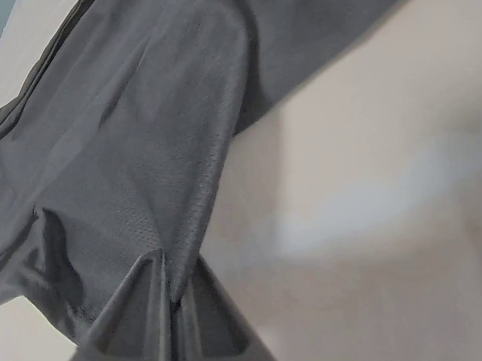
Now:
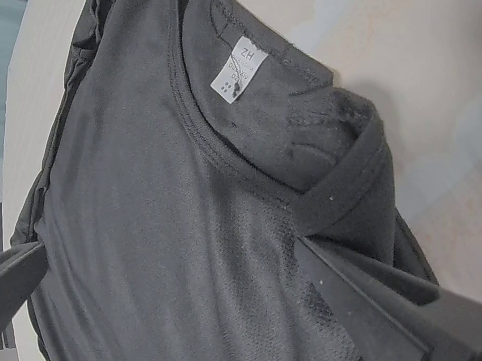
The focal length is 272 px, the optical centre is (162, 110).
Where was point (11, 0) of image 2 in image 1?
out of view
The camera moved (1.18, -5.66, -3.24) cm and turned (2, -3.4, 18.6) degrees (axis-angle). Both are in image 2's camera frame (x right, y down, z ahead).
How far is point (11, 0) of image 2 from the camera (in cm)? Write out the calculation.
Match in image 1: out of view, so can't triangulate
Depth: about 137.4 cm
